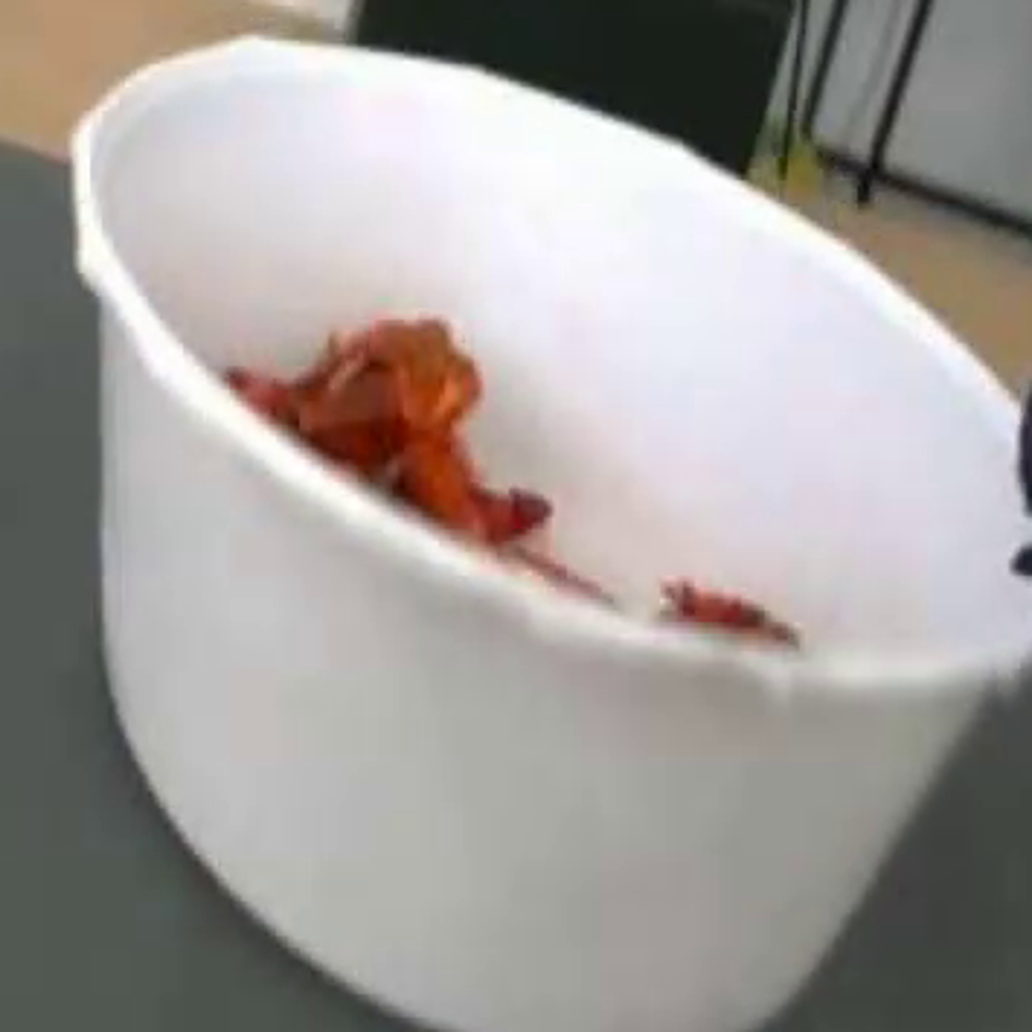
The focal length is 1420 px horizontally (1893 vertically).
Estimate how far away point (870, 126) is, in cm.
295.3
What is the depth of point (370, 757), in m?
0.259
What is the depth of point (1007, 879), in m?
0.376
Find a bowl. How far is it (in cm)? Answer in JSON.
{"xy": [516, 643], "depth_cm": 23.9}
